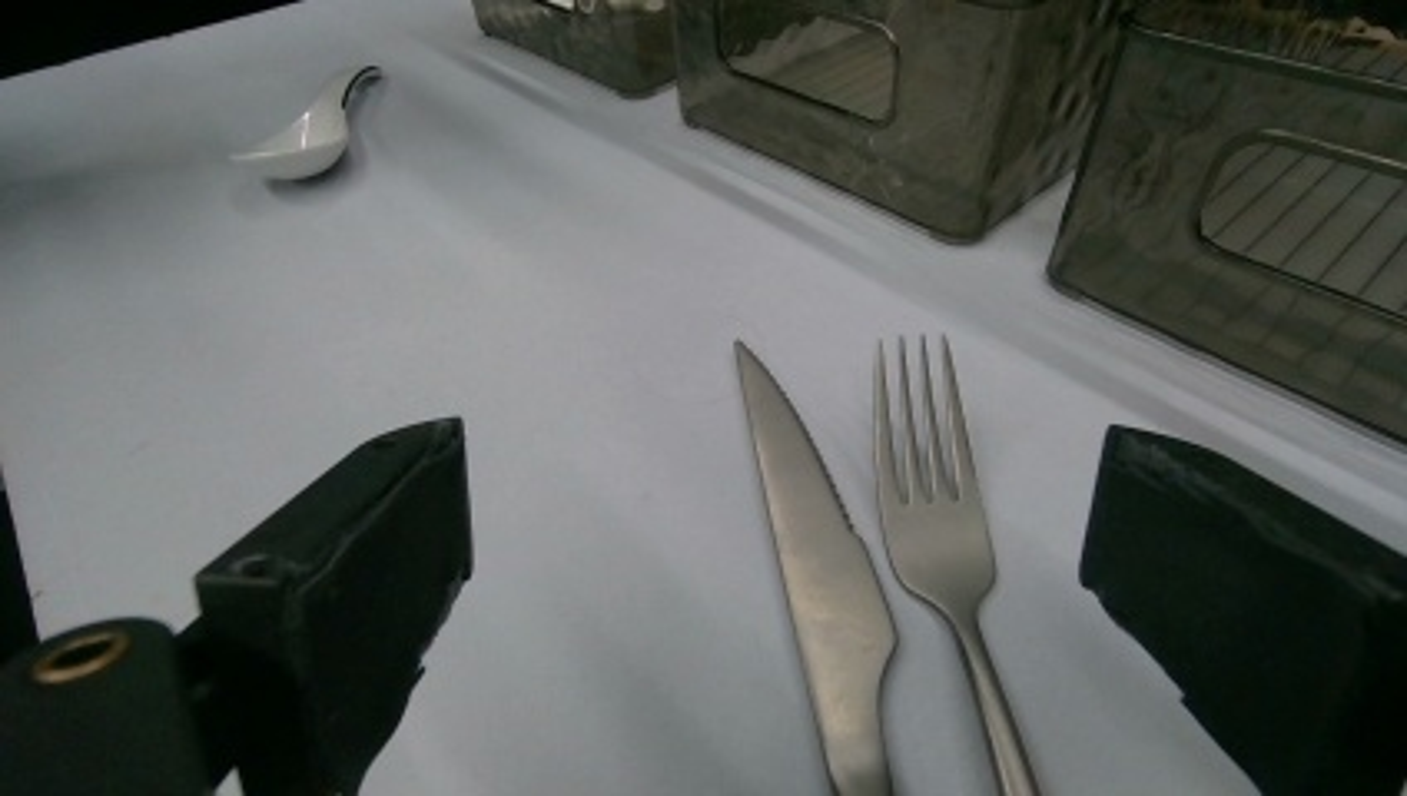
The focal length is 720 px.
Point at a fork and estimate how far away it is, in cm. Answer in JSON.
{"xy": [930, 505], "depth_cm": 17.0}
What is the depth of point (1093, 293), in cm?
21.2
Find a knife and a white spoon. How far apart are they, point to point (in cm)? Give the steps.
Knife: pixel (841, 621), depth ≈ 15.3 cm
White spoon: pixel (300, 150), depth ≈ 30.9 cm
Offset in the image plane ≈ 25.4 cm
Depth offset = 30.9 - 15.3 = 15.6 cm
Straight-line distance = √(offset in the image plane² + depth offset²) = √(25.4² + 15.6²) = 29.8 cm
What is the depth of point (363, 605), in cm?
6.8
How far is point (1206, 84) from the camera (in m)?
0.163
